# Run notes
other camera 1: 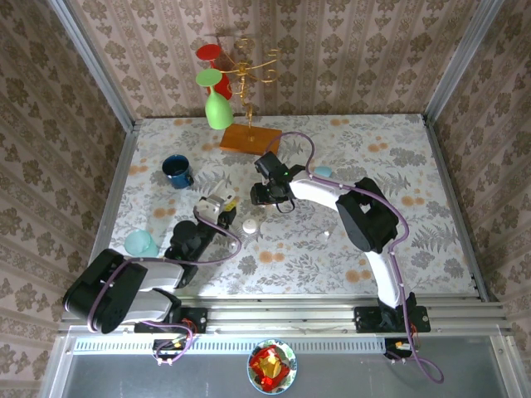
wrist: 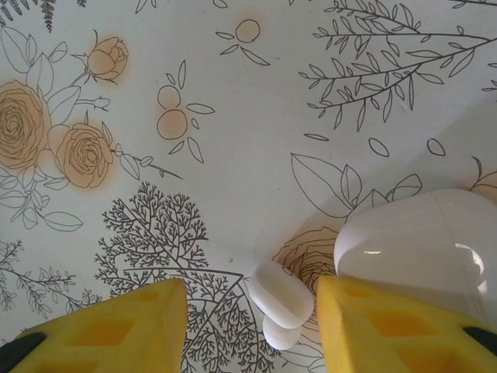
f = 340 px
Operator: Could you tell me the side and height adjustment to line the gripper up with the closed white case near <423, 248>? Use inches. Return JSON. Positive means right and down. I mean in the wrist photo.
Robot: {"right_in": 1.7, "down_in": -0.7}
